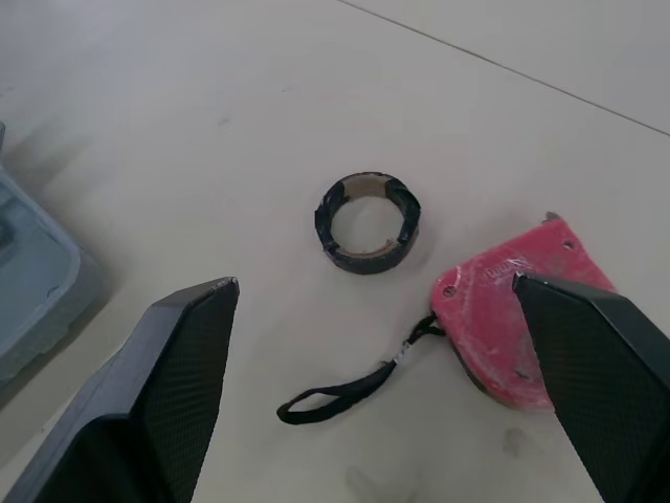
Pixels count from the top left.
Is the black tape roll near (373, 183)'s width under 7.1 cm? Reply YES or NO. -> YES.
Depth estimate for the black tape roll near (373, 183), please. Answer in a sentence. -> Relative to the camera, the black tape roll near (373, 183) sits at a depth of 18.1 cm.
